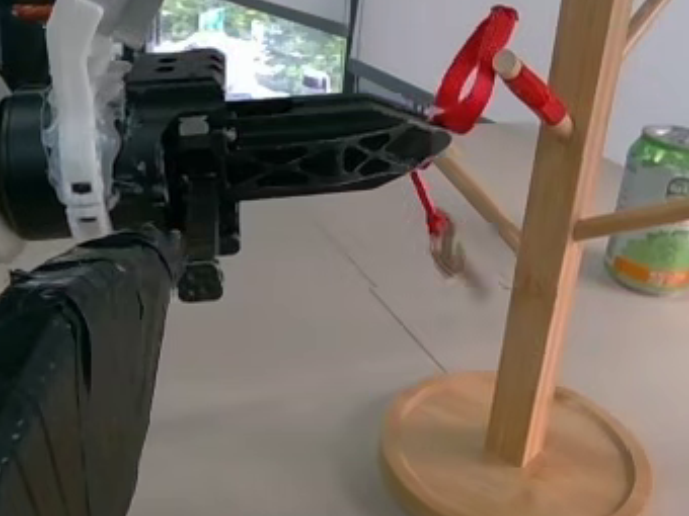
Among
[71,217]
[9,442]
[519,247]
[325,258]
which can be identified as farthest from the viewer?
[325,258]

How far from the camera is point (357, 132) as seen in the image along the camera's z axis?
0.803ft

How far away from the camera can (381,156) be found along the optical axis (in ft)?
0.83

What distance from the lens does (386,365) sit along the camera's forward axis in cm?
44.6

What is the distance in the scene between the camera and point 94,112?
0.22 m

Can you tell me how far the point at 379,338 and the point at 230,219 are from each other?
0.743 feet

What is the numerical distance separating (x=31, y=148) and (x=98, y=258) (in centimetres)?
17.6

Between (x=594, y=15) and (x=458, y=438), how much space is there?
0.661ft

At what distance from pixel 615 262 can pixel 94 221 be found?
43.4 centimetres

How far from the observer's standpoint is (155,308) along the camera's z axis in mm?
95

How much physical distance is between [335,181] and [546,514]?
0.18 metres

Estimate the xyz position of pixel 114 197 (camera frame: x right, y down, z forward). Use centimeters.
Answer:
(-6.8, -1.8, 23.8)

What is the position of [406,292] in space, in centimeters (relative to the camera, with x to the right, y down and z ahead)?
(4.0, 2.2, 52.6)

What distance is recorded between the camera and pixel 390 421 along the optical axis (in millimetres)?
379

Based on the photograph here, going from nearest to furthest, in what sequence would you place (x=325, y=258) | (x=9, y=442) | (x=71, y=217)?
(x=9, y=442) < (x=71, y=217) < (x=325, y=258)

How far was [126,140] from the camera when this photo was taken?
0.787ft

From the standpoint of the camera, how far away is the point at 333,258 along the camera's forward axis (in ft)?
1.83

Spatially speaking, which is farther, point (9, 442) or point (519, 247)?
point (519, 247)

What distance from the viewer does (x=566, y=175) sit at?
28.7cm

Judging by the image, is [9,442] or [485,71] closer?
[9,442]

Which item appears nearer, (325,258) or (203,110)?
(203,110)

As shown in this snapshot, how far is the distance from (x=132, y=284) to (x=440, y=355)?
38.5 centimetres

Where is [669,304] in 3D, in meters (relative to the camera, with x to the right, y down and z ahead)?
(0.226, 0.032, 0.555)
